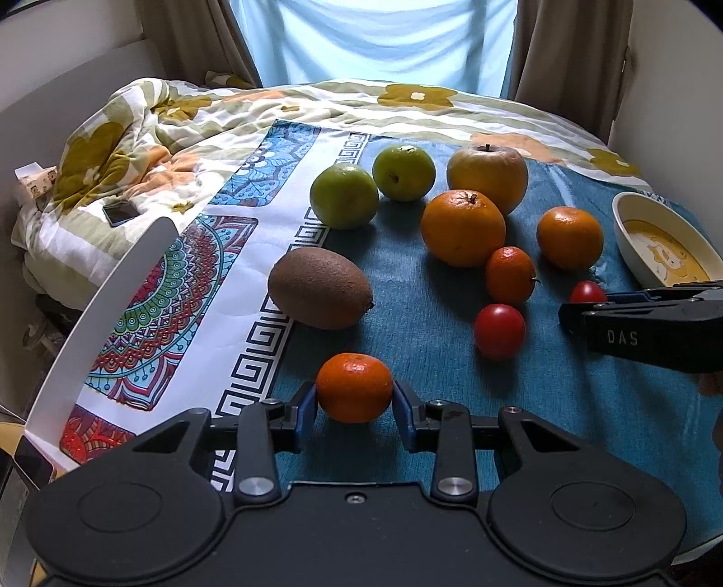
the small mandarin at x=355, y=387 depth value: 13.7 centimetres.
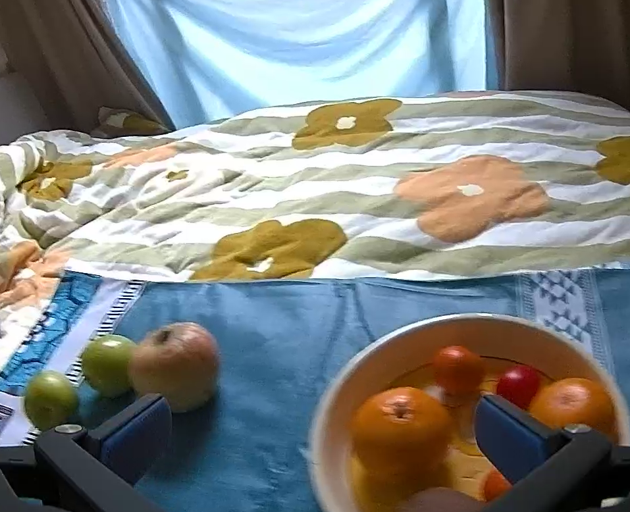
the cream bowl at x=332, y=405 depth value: 31.8 centimetres.
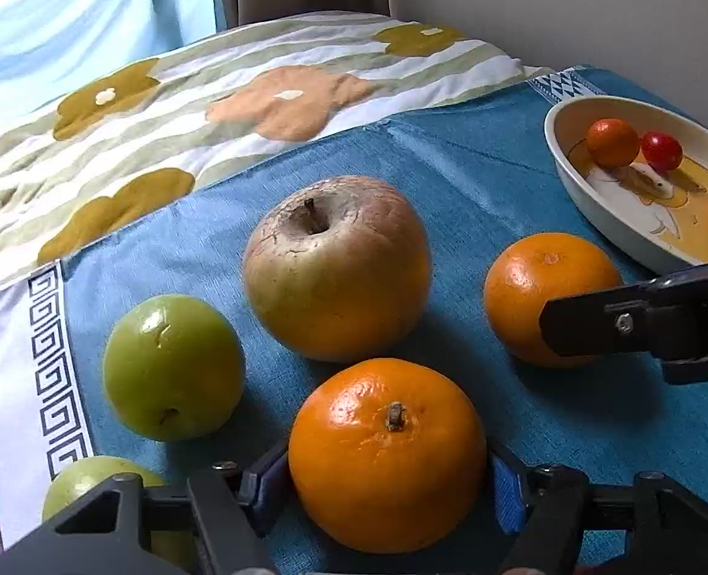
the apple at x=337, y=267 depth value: 15.3 centimetres.
